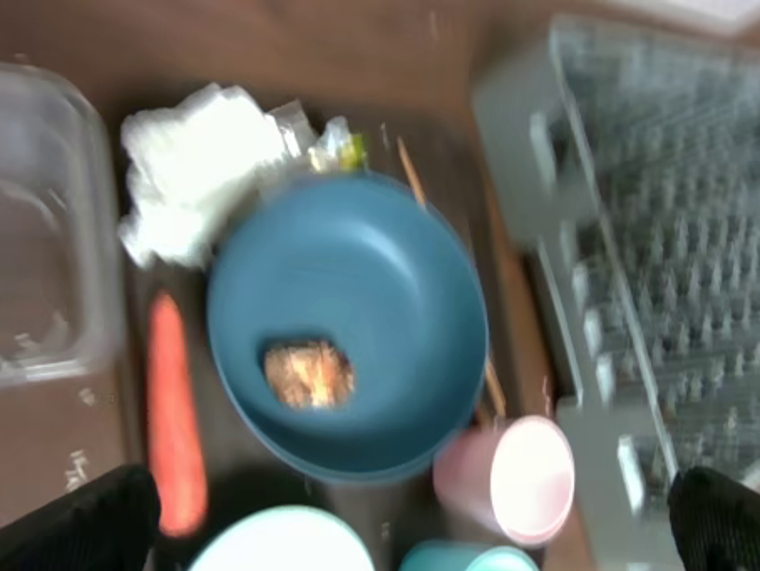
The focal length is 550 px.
Depth reading at the dark-blue bowl at (345, 270)?
A. 182.7 cm
B. 85.9 cm
C. 388.2 cm
D. 40.4 cm
-> D.
Who's closer to the camera, the pink cup at (506, 468) or the carrot at (178, 471)?
A. the pink cup
B. the carrot
-> B.
How long is it, the carrot at (178, 471)?
A. 13.2 cm
B. 37.6 cm
C. 22.3 cm
-> A.
Find the distance between the carrot at (178, 471) and the dark-blue bowl at (345, 270).
A. 17.6 cm
B. 33.7 cm
C. 64.7 cm
-> A.
